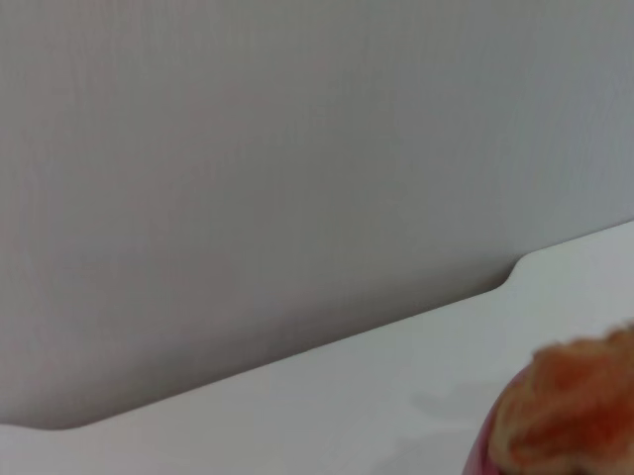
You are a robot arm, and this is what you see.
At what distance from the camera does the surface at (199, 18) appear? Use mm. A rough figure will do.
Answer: about 268 mm
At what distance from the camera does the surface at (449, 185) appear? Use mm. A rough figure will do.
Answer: about 405 mm
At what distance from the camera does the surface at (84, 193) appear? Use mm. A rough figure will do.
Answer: about 293 mm
